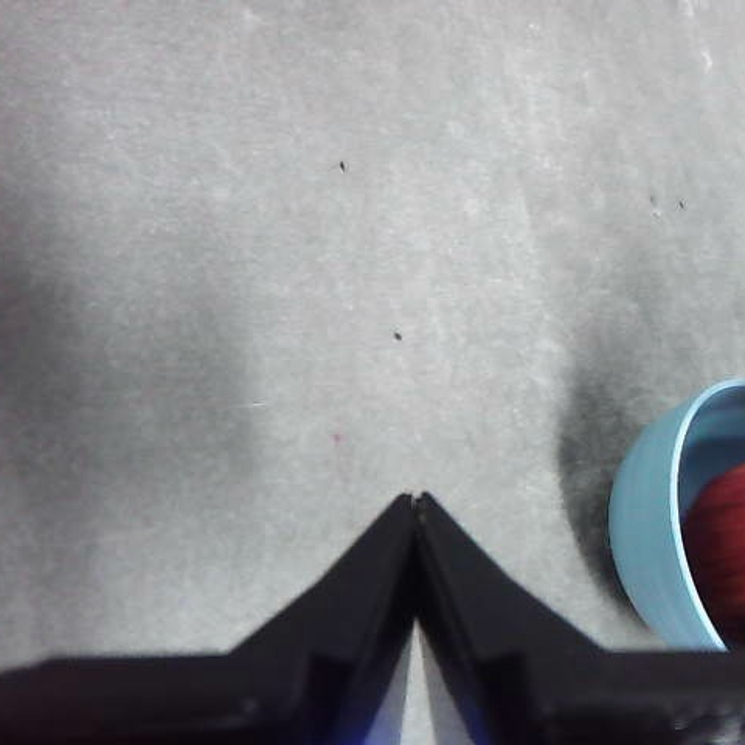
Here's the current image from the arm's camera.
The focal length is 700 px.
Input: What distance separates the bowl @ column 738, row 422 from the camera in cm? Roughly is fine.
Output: About 31 cm.
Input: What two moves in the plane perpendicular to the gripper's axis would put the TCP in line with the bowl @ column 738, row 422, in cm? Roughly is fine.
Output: 14 cm right; 6 cm down.
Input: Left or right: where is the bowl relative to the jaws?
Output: Right.
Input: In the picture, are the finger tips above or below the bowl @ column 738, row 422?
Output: Below.
